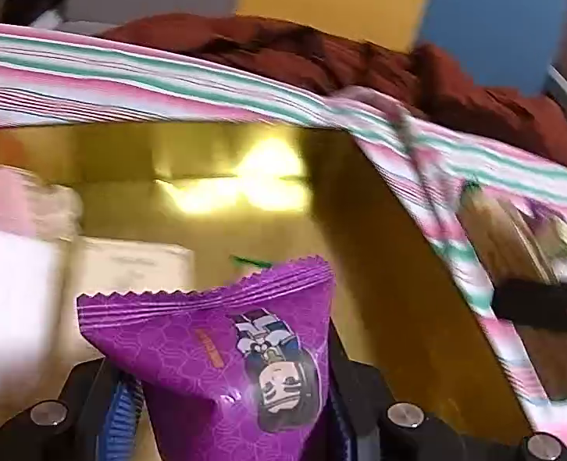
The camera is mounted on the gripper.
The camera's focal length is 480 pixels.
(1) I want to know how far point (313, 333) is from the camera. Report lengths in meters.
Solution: 0.096 m.
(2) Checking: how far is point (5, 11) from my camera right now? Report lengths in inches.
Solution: 37.5 in.
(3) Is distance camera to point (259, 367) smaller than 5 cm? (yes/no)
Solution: No.
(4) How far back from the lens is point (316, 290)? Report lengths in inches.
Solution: 4.2 in.
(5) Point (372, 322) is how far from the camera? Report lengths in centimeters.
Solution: 30.0 cm.
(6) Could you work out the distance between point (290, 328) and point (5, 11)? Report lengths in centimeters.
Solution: 122.5 cm.
